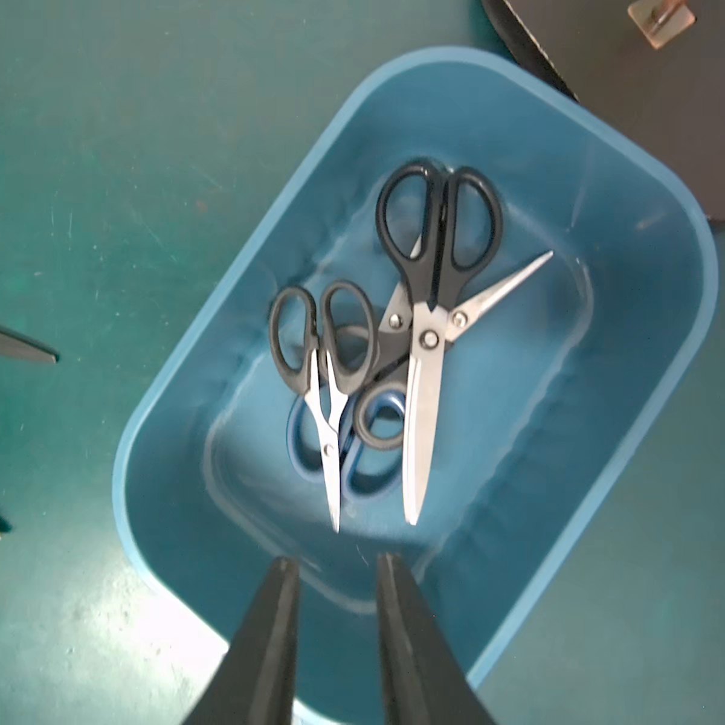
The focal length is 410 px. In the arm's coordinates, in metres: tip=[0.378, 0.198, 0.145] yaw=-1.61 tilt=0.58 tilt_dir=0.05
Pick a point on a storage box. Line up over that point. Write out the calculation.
Storage box: pixel (135, 439)
Spot straight below the gripper: (335, 488)
Gap right in the picture: about -0.082 m
Gap up in the picture: about 0.026 m
Picture right, in the arm's axes = (cos(yaw), sin(yaw)) = (cos(-1.61), sin(-1.61)) = (-0.039, -0.999)
Picture up, in the arm's axes = (-sin(yaw), cos(yaw)) = (0.999, -0.039)
Move = gap right * picture right + gap up * picture up = -0.082 * (-0.039, -0.999) + 0.026 * (0.999, -0.039) = (0.029, 0.081) m
New position = tip + move = (0.378, 0.198) + (0.029, 0.081) = (0.407, 0.279) m
Distance to move = sqrt(0.029^2 + 0.081^2) = 0.086 m
Lined up before the move (within 0.02 m)? 0.086 >= 0.02, so no
